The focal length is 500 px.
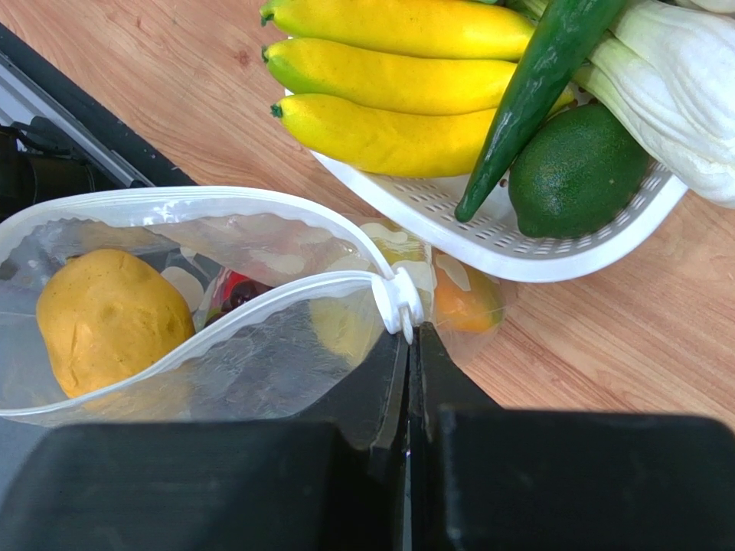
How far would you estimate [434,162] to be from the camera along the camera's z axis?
29.4 cm

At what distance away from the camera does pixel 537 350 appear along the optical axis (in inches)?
13.08

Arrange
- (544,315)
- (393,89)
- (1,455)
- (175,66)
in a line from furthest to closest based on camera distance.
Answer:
(1,455) → (175,66) → (544,315) → (393,89)

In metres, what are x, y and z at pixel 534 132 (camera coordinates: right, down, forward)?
(0.096, -0.082, 0.275)

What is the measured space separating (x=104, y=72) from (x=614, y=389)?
1.765ft

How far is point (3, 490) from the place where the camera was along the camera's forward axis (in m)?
0.606

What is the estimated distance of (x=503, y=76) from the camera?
29.1cm

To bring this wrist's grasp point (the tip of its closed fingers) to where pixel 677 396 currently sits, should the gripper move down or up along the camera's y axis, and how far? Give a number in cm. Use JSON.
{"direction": "down", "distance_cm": 6.0}

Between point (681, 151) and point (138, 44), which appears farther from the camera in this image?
point (138, 44)

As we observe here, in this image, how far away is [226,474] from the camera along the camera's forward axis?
1.28 inches

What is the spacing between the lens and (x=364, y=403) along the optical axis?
85 millimetres

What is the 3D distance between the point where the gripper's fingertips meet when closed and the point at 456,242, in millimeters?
125

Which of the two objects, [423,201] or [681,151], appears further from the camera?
[423,201]

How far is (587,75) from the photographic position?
0.864ft

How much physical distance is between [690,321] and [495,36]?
0.211 m

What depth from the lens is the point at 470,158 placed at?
0.301 m

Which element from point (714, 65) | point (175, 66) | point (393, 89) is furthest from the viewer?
point (175, 66)

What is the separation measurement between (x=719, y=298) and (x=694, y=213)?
0.054 m

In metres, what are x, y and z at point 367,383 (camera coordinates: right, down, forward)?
(0.000, 0.021, 0.095)

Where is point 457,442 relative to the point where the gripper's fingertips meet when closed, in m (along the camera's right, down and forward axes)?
(-0.006, -0.005, -0.116)

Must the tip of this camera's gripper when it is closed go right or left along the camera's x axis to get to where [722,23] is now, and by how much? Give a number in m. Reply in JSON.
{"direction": "right", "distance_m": 0.122}

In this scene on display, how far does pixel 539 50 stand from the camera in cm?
24.7

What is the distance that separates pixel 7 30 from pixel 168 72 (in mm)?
256

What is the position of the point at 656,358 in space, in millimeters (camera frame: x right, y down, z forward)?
(184, 53, 299)

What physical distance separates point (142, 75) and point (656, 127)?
45.8 centimetres

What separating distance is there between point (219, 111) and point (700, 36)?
0.373 metres

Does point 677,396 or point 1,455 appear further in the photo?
point 1,455
